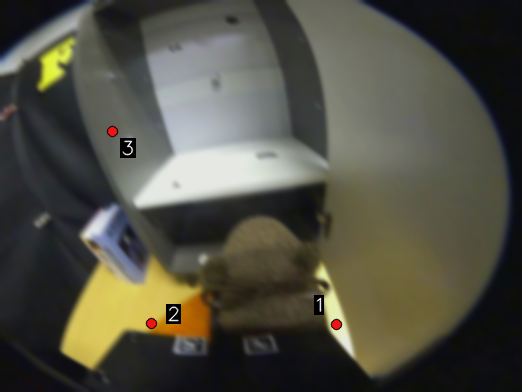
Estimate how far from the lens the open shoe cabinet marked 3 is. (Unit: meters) Around 0.232 m.
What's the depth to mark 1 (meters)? Around 0.321 m.
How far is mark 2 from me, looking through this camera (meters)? Around 0.331 m.
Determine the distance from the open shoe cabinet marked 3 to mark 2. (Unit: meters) Around 0.503 m.
